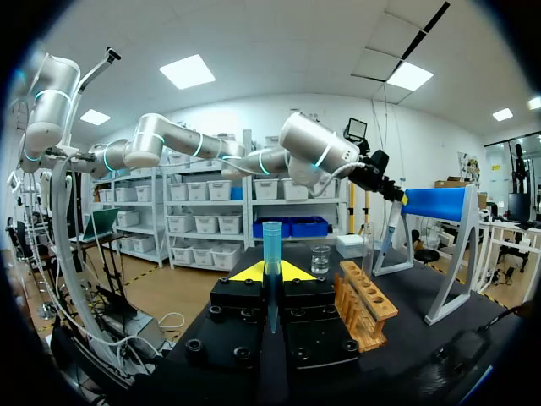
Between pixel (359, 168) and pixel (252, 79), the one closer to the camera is pixel (359, 168).
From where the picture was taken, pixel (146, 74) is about 1.49 metres away.
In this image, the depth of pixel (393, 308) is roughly 0.19 metres.
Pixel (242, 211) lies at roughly 2.52 metres from the camera.
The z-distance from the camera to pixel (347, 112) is 2.44 metres.
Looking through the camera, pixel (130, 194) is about 2.29 metres away.
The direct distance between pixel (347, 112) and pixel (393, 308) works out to 2.89 metres.
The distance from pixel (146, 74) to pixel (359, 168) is 2.74 metres.
